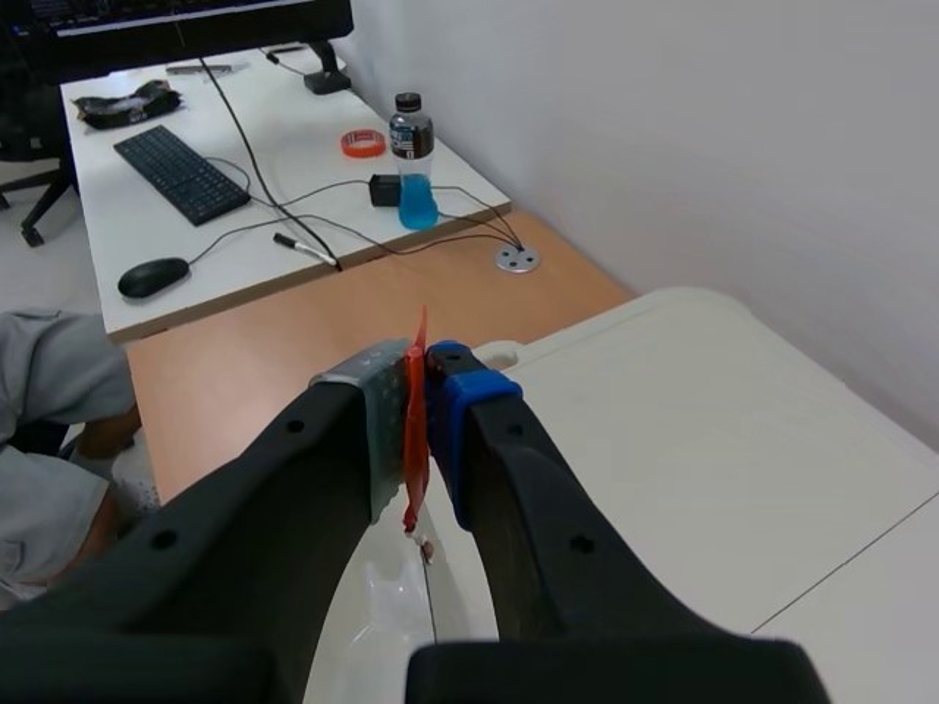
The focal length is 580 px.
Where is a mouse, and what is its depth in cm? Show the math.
Position in the image: (154, 277)
Opposite edges: (119, 291), (186, 263)
Apparent size = sqrt((186 - 119)^2 + (291 - 263)^2) = 73 px
Real size ≈ 10.7 cm
Depth = focal length * real size / apparent size = 580 * 10.7 / 73 = 85.0 cm
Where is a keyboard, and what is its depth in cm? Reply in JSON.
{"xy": [184, 172], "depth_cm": 112.7}
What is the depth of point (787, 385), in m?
0.477
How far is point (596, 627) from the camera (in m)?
0.054
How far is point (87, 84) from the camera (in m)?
1.449
